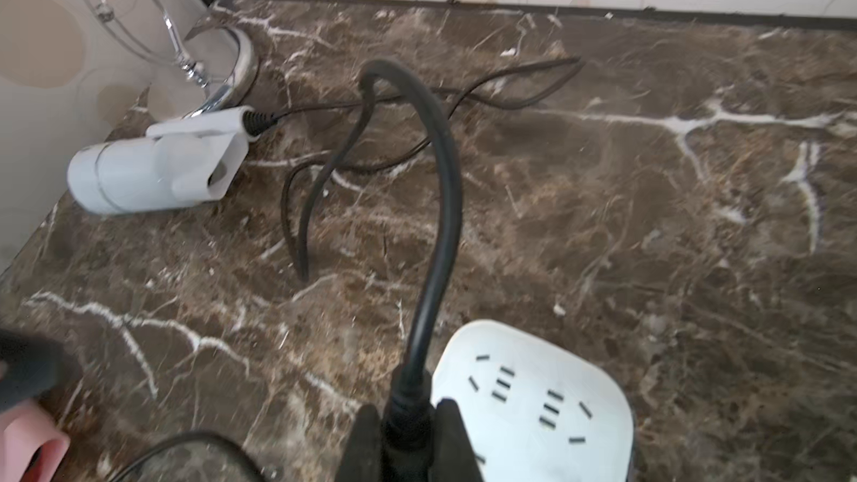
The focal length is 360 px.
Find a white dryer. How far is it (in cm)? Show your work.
Pixel: (143, 170)
Endpoints: (68, 187), (248, 147)
Size in pixels = √((248 - 68)² + (187 - 147)²) = 184 px
Actual size ≈ 17.0 cm
Distance = focal length · actual size / size in pixels = 360 · 17.0 / 184 = 33.3 cm
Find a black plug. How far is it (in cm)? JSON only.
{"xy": [409, 434], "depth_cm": 8.1}
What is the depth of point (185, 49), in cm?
41.7
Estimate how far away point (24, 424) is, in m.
0.261
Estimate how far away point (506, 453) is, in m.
0.180
